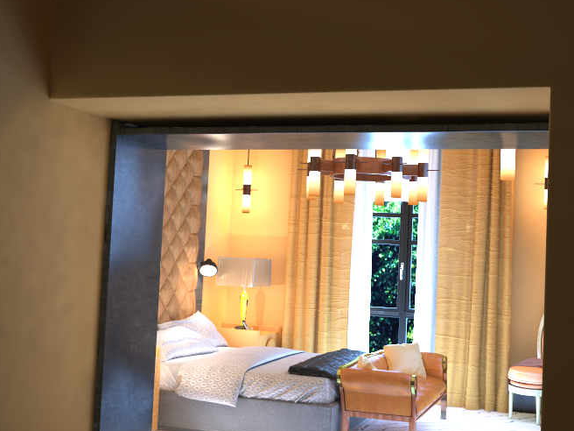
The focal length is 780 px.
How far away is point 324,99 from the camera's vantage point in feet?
12.2

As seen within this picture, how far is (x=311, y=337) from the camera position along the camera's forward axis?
8.30 m

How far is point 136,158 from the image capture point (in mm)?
4786

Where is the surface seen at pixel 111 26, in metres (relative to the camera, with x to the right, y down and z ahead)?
(-0.88, -0.95, 3.98)

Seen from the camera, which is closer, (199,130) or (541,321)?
(199,130)

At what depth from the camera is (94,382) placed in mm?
4501

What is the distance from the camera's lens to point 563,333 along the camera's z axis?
3.11 m

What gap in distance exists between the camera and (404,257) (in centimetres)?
844

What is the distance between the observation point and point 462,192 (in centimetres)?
790

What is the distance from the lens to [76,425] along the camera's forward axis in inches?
171

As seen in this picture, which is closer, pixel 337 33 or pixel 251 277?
pixel 337 33

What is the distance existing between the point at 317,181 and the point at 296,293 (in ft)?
8.01

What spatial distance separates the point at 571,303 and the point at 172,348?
4265 mm

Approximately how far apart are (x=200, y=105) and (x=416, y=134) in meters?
1.12

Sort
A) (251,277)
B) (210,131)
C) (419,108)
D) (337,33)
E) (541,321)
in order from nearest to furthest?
1. (337,33)
2. (419,108)
3. (210,131)
4. (541,321)
5. (251,277)

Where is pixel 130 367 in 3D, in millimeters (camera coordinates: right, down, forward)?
(-941, 919, 4771)

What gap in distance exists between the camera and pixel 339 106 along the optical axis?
385cm

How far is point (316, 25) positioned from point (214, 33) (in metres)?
0.52

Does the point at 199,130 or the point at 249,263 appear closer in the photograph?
the point at 199,130

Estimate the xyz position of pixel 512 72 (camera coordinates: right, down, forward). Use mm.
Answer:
(960, -611, 3254)

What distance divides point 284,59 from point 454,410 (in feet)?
16.6

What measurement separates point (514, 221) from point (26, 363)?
5349mm

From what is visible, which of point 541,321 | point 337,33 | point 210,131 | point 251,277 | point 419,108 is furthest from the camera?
point 251,277
